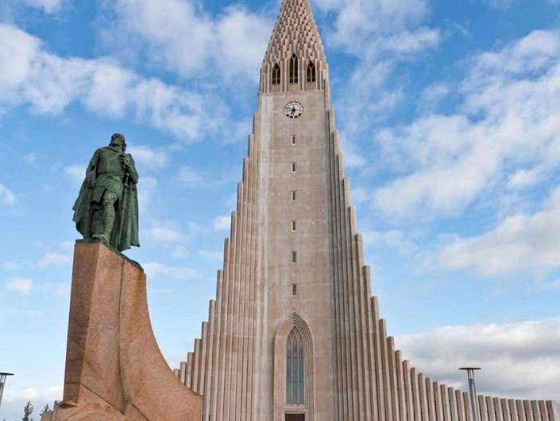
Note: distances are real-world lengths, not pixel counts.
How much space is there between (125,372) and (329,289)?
22.7 meters

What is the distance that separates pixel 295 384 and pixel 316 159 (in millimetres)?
14245

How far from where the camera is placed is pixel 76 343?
8322 mm

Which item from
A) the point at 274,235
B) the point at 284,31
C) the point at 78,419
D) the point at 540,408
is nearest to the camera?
the point at 78,419

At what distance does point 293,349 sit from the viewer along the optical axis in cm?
2983

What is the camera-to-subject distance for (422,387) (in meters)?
27.3

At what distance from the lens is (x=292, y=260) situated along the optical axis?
104 feet

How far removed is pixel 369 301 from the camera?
95.3 ft

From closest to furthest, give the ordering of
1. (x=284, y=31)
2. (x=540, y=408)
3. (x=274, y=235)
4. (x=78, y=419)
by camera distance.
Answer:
(x=78, y=419), (x=540, y=408), (x=274, y=235), (x=284, y=31)

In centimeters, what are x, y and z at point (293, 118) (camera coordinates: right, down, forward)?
(94, -639, 3604)

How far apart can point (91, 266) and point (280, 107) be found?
2912cm

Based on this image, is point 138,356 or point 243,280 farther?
point 243,280

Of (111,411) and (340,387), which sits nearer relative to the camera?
(111,411)

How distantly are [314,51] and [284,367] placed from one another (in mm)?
22835

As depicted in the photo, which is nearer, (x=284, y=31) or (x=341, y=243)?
(x=341, y=243)

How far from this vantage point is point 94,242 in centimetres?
903

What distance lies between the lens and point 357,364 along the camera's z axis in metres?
28.1

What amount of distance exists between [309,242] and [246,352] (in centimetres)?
758

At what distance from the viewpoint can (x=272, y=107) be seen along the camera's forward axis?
120 ft

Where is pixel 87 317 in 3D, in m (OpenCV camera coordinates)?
(-3.08, 1.71, 8.43)

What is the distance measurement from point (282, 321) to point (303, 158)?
10.9m

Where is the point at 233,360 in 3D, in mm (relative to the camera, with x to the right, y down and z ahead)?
(-2525, 8248, 28682)

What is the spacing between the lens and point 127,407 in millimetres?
8504
